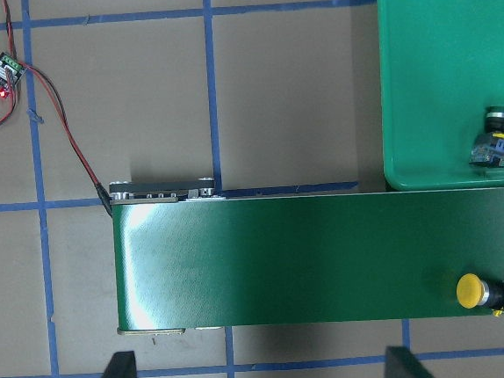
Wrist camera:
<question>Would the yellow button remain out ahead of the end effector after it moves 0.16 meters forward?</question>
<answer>yes</answer>
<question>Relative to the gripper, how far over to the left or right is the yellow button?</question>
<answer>right 0.26 meters</answer>
